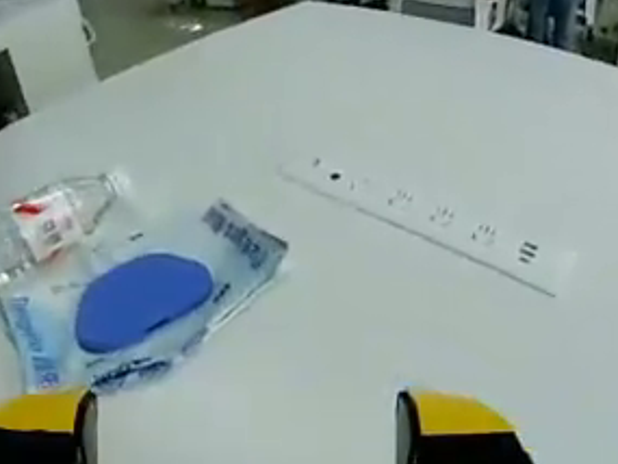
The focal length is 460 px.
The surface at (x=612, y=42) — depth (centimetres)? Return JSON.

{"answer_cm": 233.4}

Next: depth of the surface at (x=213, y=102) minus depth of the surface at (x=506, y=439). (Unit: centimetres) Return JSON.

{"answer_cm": 52.2}

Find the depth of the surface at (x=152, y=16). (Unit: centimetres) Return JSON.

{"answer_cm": 403.3}

